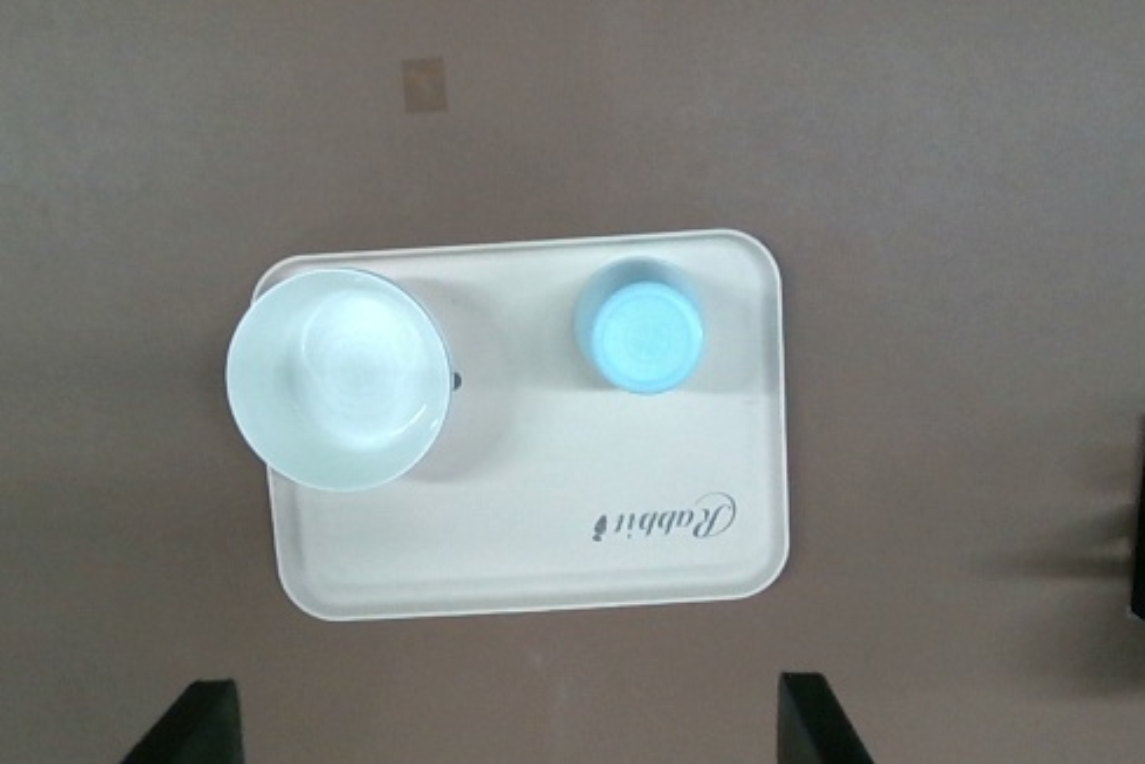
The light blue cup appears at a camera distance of 42 cm.
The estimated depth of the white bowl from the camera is 52 cm.
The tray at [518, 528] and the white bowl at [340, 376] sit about 14 cm from each other.
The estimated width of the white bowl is 12 cm.
